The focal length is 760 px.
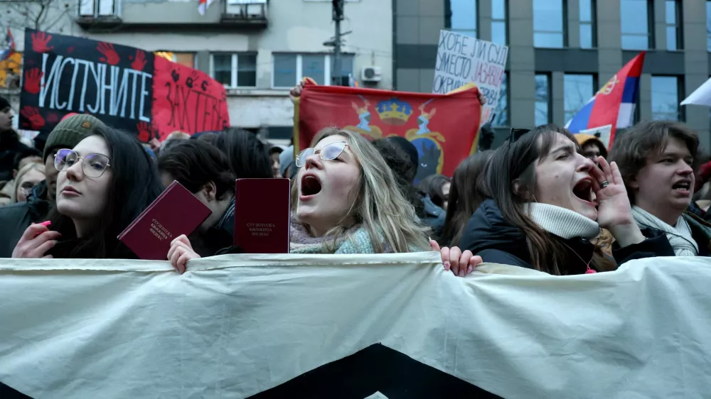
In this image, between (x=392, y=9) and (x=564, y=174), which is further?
(x=392, y=9)

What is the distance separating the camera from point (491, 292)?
2.06 m

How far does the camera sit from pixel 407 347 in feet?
6.63

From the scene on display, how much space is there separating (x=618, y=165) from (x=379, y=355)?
1809mm

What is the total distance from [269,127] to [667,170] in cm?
1798

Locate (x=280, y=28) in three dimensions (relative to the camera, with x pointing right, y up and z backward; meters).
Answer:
(-2.09, 4.75, -21.03)

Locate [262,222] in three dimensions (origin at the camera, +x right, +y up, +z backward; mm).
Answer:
(-263, -66, -2148)

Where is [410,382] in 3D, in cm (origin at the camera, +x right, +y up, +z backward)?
(15, -48, -200)

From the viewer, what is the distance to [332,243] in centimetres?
259

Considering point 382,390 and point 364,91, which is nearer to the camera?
point 382,390

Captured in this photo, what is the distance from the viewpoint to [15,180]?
4.38 metres

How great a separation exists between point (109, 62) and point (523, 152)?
461 cm

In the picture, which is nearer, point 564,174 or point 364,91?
point 564,174

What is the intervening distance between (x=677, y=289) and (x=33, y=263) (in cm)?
177

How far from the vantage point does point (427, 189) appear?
5.02 metres

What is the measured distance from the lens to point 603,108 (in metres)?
6.91

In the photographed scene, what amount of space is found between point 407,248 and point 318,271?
23.6 inches

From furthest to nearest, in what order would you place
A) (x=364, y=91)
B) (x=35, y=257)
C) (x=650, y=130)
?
(x=364, y=91) > (x=650, y=130) > (x=35, y=257)

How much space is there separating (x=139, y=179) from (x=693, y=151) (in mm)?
2360

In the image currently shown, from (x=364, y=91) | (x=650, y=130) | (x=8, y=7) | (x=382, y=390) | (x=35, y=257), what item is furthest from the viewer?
(x=8, y=7)

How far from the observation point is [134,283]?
208 cm

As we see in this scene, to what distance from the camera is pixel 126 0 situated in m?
21.1

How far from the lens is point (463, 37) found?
7516mm
